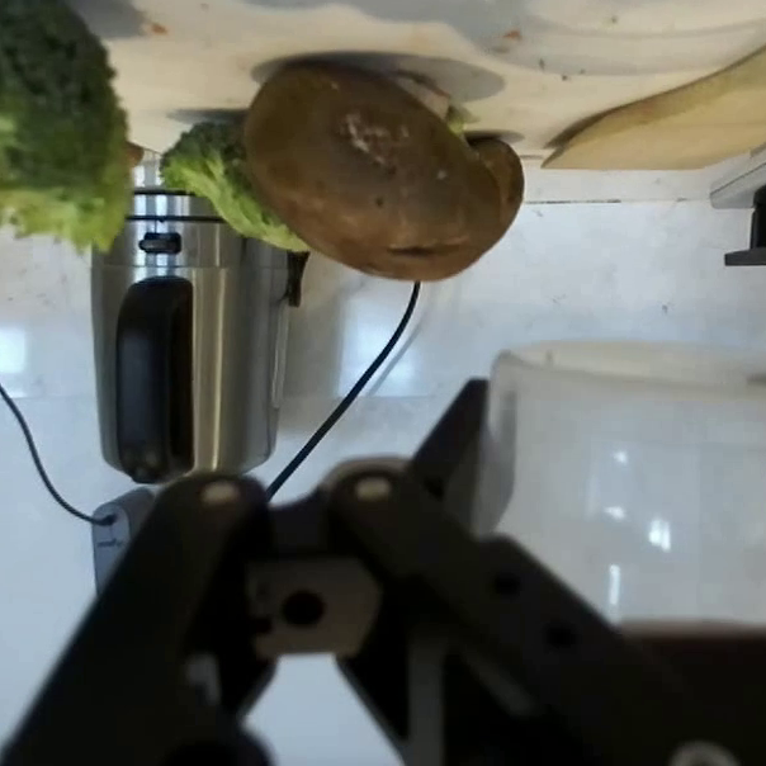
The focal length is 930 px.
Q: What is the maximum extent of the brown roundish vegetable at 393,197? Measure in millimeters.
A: Around 61 mm
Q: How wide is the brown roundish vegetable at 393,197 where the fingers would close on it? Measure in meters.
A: Around 0.040 m
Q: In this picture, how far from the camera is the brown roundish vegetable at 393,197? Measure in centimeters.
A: Around 19.4 cm
